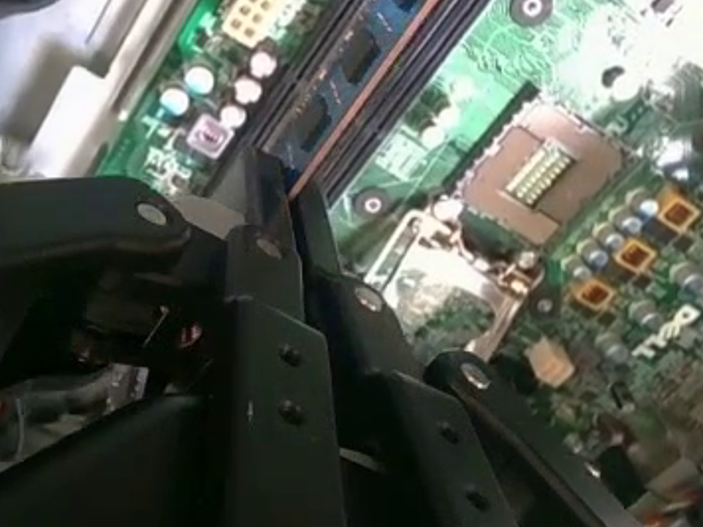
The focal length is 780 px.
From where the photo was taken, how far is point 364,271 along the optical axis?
10.26 inches

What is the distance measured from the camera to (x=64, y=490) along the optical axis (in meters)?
0.068

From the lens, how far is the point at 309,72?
22.3 centimetres

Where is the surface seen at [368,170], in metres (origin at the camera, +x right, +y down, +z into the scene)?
(0.005, -0.029, 0.245)

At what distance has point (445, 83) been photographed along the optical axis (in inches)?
9.17

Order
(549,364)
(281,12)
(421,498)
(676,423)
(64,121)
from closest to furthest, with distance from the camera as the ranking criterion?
(421,498), (281,12), (64,121), (549,364), (676,423)

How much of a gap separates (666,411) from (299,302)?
0.245 meters

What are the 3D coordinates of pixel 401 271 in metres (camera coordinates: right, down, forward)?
(0.016, 0.002, 0.261)

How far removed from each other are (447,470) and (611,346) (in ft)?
0.712

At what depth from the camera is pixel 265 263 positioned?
0.117 m

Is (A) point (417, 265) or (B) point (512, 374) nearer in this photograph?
(A) point (417, 265)

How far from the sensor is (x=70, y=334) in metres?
0.103

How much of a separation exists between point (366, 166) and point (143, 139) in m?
0.069

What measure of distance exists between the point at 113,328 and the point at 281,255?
3.0 centimetres

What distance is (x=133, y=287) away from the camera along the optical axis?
0.339 feet

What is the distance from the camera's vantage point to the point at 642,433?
0.315m

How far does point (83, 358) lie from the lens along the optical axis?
0.104 metres

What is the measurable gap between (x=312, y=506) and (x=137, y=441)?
19mm

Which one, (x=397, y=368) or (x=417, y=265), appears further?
(x=417, y=265)

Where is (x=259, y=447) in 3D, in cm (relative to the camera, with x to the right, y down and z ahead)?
(-0.9, 1.8, 7.5)

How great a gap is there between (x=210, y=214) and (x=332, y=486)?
6.6 cm

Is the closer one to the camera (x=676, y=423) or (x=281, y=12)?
(x=281, y=12)

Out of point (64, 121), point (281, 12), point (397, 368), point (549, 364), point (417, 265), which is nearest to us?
point (397, 368)
